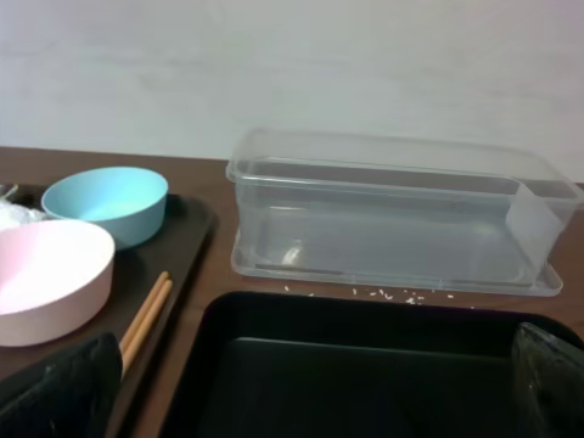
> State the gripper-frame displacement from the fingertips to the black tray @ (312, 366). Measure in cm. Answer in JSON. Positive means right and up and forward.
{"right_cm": 0.3, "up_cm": -15.1, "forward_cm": 14.9}
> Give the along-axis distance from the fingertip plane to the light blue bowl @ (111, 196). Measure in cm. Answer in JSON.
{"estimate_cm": 34.6}
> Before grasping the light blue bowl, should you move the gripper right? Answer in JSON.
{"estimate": false}
